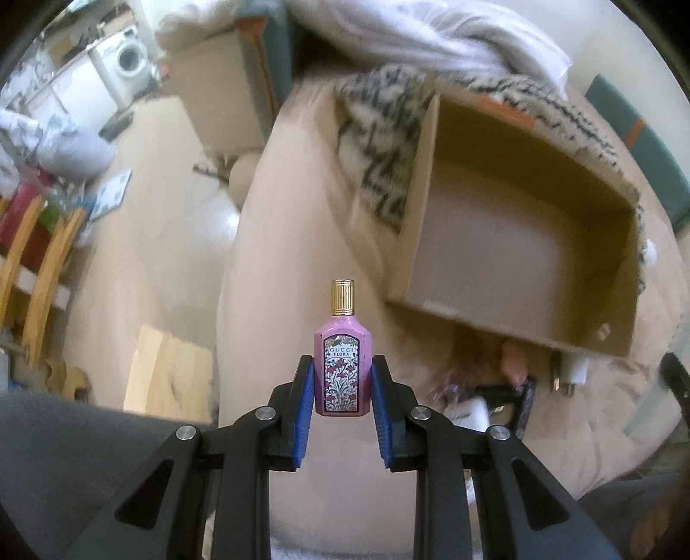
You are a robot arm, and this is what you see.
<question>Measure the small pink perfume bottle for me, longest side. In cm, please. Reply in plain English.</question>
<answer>Roughly 6.0 centimetres.</answer>
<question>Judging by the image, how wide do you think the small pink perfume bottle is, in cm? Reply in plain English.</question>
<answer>It measures about 2.4 centimetres.</answer>
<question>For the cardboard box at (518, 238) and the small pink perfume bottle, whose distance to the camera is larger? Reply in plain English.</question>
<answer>The farther one is the cardboard box.</answer>
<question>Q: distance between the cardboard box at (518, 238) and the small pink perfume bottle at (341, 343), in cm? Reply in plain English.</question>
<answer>Close to 28.8 centimetres.</answer>
